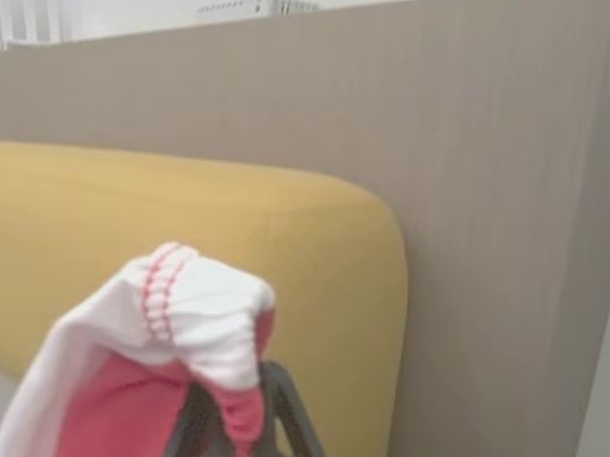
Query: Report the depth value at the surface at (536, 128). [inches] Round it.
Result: 30 in
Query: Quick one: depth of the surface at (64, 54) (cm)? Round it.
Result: 137 cm
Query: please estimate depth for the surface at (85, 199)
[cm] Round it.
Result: 84 cm
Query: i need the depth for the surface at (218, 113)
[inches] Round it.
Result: 43 in
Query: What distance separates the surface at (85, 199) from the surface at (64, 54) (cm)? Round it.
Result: 66 cm
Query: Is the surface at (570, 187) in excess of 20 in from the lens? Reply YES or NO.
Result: YES
